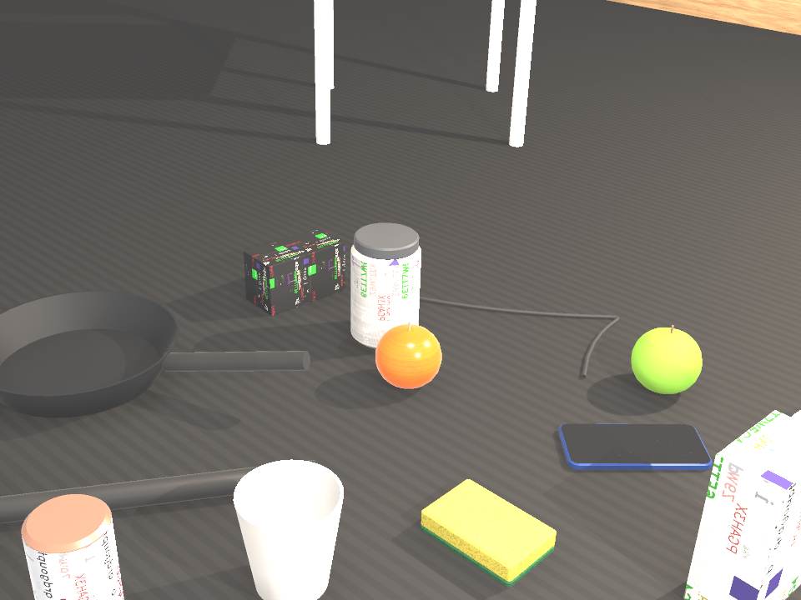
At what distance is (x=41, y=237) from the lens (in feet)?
4.804

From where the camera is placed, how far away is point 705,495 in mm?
971

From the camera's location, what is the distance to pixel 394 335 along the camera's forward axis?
1.101 meters

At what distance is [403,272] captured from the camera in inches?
45.32

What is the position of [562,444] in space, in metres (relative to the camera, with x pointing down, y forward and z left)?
(0.155, 1.032, -0.174)

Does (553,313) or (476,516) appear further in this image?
(553,313)

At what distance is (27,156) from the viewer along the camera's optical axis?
1.773m

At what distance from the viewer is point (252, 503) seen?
835 mm

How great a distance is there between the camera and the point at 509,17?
2.938 m

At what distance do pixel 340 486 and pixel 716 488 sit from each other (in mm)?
309

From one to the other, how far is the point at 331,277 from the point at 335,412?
284mm

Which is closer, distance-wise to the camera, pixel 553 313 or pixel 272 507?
pixel 272 507

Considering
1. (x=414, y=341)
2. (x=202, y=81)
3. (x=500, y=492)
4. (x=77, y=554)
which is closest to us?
(x=77, y=554)

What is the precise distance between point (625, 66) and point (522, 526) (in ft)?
6.007

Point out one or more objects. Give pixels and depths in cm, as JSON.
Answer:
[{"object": "box", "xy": [294, 271], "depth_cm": 126.7}, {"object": "sponge", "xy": [488, 532], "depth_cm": 87.9}]

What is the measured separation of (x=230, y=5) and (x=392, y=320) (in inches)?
82.93

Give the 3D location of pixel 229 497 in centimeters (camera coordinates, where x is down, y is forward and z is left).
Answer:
(19.4, 94.9, 16.9)

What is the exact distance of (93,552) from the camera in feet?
2.377
